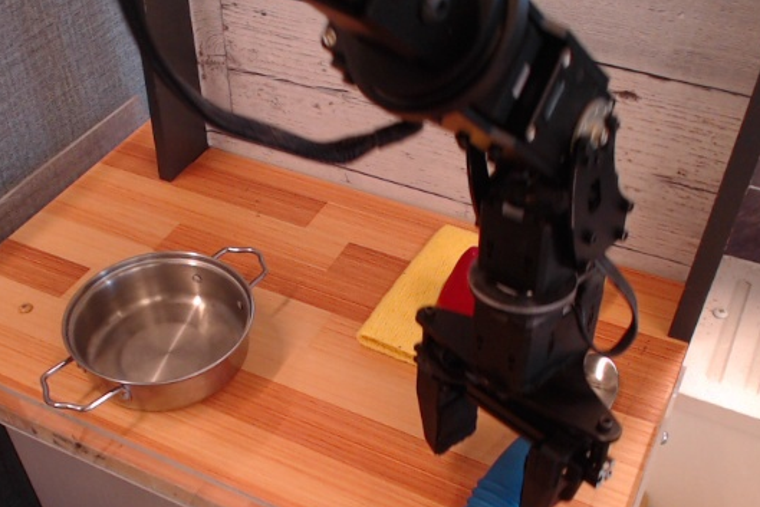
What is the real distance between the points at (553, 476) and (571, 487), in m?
0.038
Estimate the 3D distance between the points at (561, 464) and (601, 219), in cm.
9.6
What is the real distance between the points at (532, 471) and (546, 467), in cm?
1.0
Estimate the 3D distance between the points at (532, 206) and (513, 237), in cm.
1.3
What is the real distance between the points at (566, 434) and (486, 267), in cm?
7.3
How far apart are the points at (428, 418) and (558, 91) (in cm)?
18.2
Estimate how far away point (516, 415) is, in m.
0.358
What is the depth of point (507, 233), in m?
0.305
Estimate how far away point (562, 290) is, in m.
0.316
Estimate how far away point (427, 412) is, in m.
0.394
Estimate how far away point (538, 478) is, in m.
0.349
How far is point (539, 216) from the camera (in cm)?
29.2
